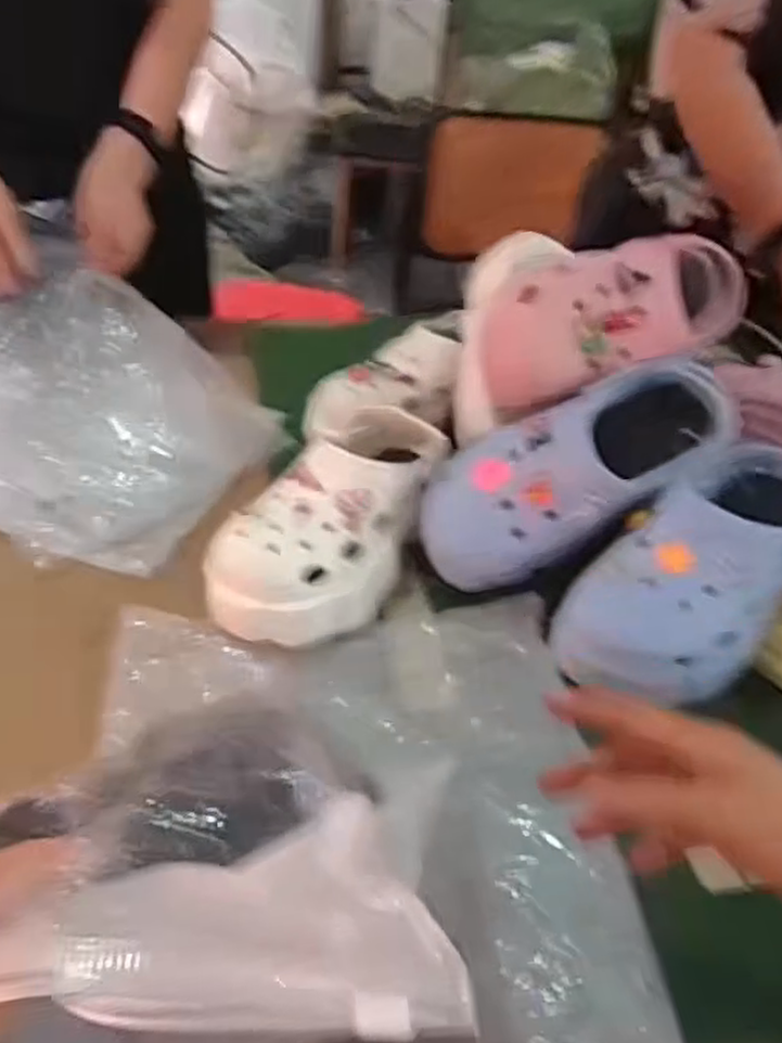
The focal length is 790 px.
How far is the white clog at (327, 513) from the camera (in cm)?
65.4
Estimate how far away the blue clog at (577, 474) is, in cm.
60.5
